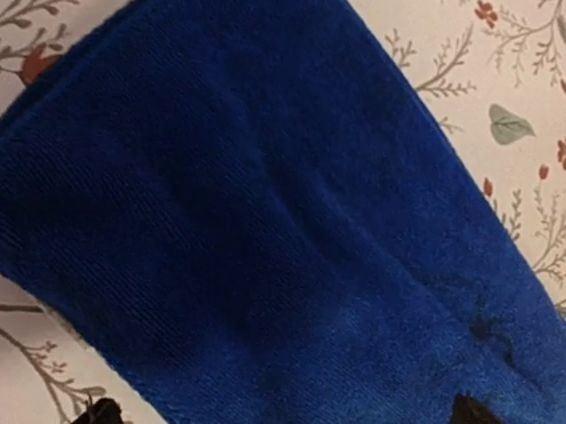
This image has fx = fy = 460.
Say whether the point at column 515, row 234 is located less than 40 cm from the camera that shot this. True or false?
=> true
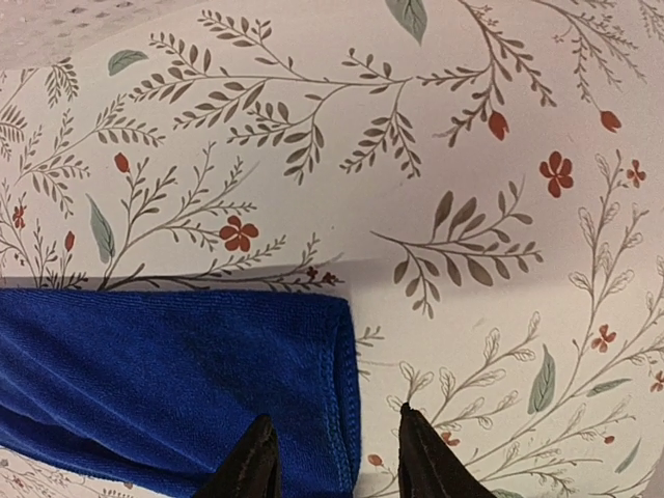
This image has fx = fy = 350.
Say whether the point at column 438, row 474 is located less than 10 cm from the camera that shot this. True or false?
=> true
